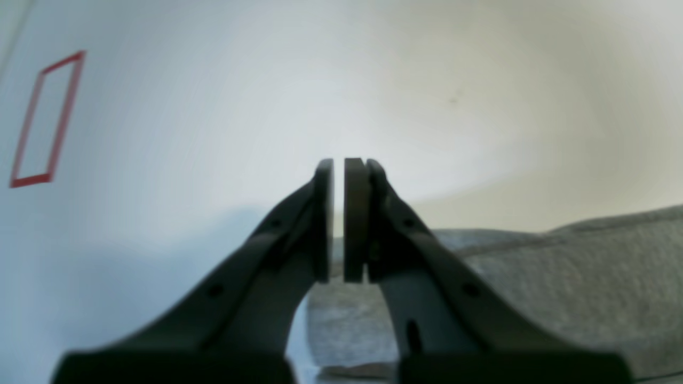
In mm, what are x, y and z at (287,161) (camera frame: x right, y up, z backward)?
(-48, 27, -236)

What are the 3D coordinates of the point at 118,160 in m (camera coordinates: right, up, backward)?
(-0.238, 0.036, -0.299)

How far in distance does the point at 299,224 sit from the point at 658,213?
19.4 centimetres

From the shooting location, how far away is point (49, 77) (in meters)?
0.385

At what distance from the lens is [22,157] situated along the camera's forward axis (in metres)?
0.357

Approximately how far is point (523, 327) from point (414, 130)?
17.2 centimetres

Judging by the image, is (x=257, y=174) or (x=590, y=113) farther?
(x=257, y=174)

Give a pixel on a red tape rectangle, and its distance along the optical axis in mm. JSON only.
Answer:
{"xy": [47, 120], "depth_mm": 360}

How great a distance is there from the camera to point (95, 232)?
11.09 inches

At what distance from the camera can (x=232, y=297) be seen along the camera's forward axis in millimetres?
59

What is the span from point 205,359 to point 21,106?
572 millimetres

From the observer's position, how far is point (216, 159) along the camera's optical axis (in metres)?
0.259

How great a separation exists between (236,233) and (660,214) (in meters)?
0.271

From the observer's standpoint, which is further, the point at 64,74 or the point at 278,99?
the point at 64,74

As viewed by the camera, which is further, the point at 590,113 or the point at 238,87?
the point at 238,87

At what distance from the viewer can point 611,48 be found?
0.597ft

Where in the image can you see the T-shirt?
[587, 278]

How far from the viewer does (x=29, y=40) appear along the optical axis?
436 mm

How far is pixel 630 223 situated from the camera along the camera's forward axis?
15.6 centimetres
